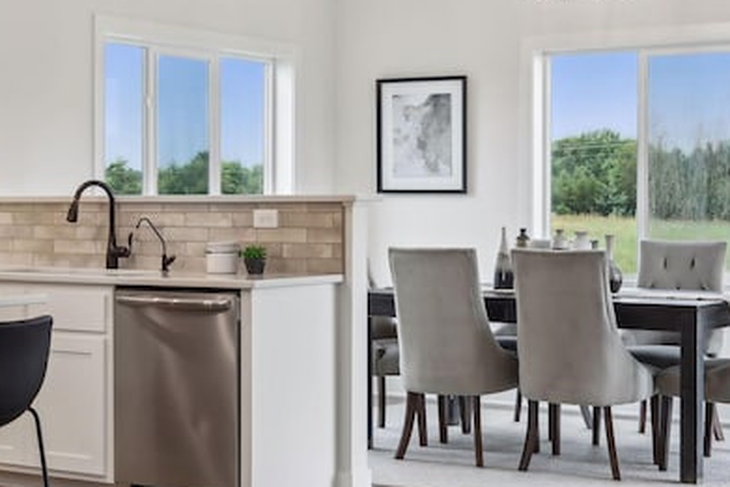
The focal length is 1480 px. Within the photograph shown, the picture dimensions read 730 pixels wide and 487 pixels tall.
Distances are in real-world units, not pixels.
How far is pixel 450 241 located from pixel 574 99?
1.10m

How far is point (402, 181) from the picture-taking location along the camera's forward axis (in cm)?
901

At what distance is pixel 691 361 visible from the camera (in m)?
6.32

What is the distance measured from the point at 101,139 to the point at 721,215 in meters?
3.38

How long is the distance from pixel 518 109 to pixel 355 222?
3051 mm

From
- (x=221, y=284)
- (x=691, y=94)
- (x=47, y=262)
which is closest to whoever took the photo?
(x=221, y=284)

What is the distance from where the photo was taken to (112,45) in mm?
7675

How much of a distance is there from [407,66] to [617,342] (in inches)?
125

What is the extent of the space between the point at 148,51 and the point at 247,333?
2.97m

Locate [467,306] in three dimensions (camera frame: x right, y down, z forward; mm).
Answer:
(451, 279, 6577)

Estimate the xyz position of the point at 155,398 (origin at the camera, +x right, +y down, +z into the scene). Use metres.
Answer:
(-0.79, 0.59, 5.61)

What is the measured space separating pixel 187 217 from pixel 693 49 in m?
3.40

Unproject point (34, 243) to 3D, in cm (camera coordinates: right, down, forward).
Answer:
(-148, 0, 658)

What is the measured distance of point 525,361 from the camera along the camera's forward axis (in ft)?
21.2

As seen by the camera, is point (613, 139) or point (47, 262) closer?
point (47, 262)

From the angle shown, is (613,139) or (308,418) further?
(613,139)

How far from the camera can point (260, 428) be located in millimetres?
5438

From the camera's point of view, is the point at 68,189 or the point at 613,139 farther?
the point at 613,139

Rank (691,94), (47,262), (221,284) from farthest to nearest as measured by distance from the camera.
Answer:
(691,94)
(47,262)
(221,284)

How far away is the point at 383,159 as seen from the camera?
9.08 metres

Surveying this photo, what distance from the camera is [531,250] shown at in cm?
634

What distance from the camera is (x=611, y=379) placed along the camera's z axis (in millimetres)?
6297

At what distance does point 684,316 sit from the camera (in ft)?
20.8
